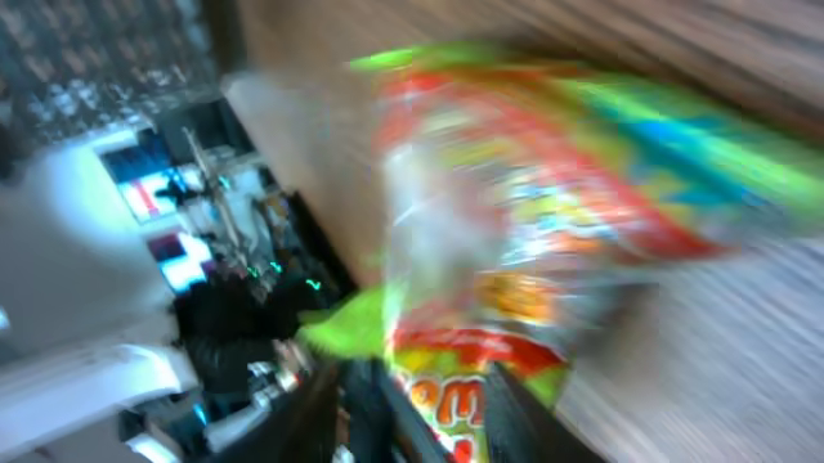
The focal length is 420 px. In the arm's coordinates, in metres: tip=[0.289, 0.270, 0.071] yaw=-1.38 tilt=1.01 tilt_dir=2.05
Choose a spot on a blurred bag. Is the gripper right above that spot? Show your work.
Blurred bag: at (554, 219)
Spot straight below the gripper: (546, 302)
Error right in the image ≈ -0.005 m
Error up in the image ≈ 0.024 m
Image right, in the arm's axes = (cos(yaw), sin(yaw)) = (cos(-1.38), sin(-1.38)) = (0.190, -0.982)
Image up, in the arm's axes = (-sin(yaw), cos(yaw)) = (0.982, 0.190)
Move = error right × image right + error up × image up = -0.005 × (0.190, -0.982) + 0.024 × (0.982, 0.190) = (0.023, 0.009) m
Goal = tip + move = (0.289, 0.270) + (0.023, 0.009) = (0.312, 0.279) m
Distance to move = √(0.023² + 0.009²) = 0.025 m
Lined up (within 0.02 m)? 0.025 ≥ 0.02, so no
